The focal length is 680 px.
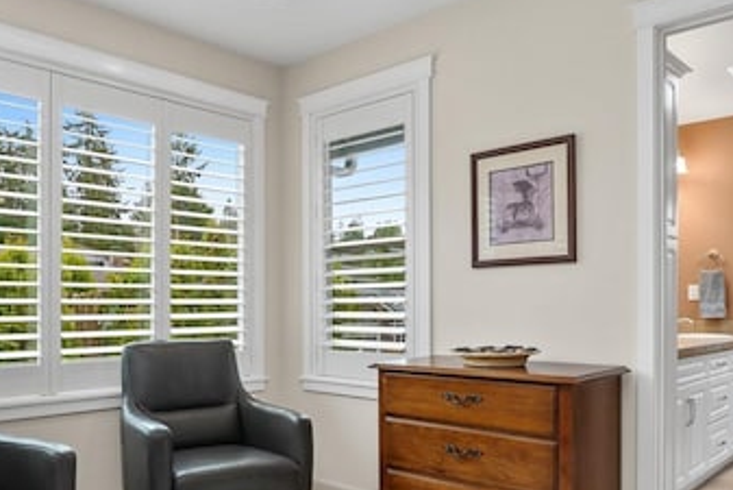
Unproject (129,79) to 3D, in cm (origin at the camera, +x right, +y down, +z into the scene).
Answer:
(-129, -89, 360)

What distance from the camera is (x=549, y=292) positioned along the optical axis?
329 centimetres

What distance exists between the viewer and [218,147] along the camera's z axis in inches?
162

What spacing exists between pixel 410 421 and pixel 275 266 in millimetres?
1701

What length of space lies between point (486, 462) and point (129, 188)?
89.7 inches

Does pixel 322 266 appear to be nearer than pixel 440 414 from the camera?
No

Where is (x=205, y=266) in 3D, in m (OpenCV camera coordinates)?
(-0.97, 0.13, 3.98)

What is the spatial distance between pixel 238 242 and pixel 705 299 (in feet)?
13.2

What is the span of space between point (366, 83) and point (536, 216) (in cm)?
133

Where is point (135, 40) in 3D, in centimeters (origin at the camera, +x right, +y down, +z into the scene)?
(-127, -112, 368)

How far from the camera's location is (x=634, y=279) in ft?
9.95

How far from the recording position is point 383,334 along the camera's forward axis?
3896mm

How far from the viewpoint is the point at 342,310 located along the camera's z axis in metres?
4.11

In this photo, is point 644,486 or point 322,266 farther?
point 322,266

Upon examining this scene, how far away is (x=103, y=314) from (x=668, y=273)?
267cm

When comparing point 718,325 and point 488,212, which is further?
point 718,325

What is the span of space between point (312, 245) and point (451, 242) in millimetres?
998

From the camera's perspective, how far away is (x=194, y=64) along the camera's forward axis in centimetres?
399

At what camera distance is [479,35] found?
3.61 metres

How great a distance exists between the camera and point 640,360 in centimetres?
298

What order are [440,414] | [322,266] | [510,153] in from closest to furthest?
1. [440,414]
2. [510,153]
3. [322,266]

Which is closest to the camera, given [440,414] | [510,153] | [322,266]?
[440,414]

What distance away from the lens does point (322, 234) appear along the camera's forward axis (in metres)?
4.24
